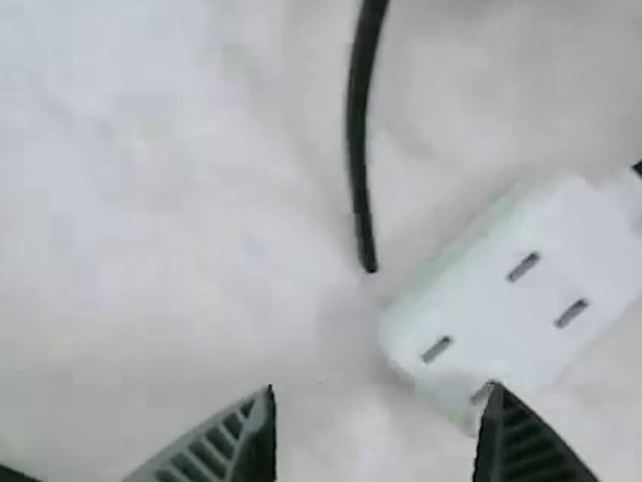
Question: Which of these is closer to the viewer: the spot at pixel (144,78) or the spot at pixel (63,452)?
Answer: The spot at pixel (144,78) is closest.

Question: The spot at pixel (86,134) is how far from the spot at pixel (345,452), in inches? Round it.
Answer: The distance is about 4 inches.

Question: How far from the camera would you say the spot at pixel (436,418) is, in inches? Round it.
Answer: 6 inches from the camera.

